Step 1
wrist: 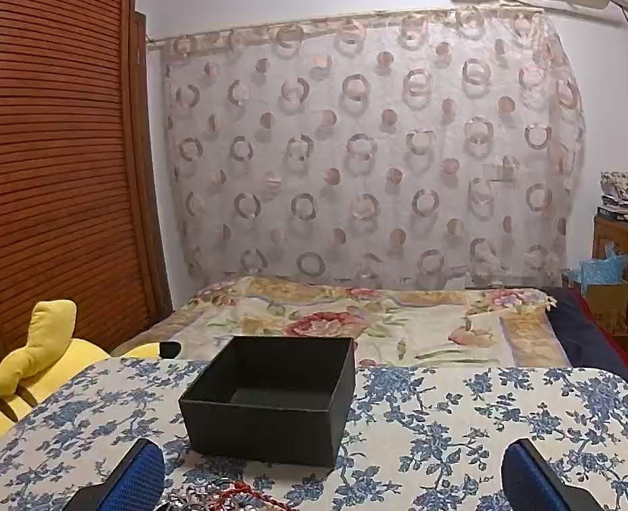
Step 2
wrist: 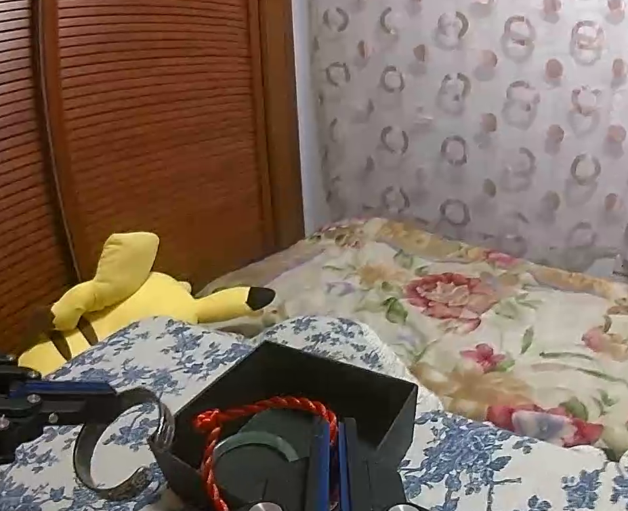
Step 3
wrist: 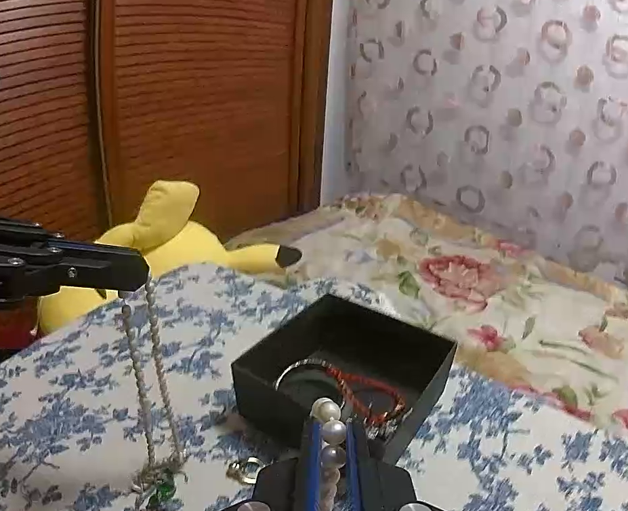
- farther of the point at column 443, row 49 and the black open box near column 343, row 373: The point at column 443, row 49.
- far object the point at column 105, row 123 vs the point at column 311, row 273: The point at column 311, row 273.
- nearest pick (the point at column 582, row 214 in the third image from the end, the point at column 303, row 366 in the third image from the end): The point at column 303, row 366 in the third image from the end.
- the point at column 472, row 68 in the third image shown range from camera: 183.3cm.
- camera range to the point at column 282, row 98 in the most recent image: 131.2cm.
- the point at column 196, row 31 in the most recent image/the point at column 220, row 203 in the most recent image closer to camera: The point at column 196, row 31 in the most recent image.
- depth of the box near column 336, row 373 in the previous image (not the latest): 28.7cm.
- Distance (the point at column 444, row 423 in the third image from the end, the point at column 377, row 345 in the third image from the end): 80.5cm.
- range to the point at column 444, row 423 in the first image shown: 33.6cm.
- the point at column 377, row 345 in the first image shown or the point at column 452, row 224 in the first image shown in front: The point at column 377, row 345 in the first image shown.
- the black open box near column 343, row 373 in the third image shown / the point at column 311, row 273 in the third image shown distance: 72.5cm.
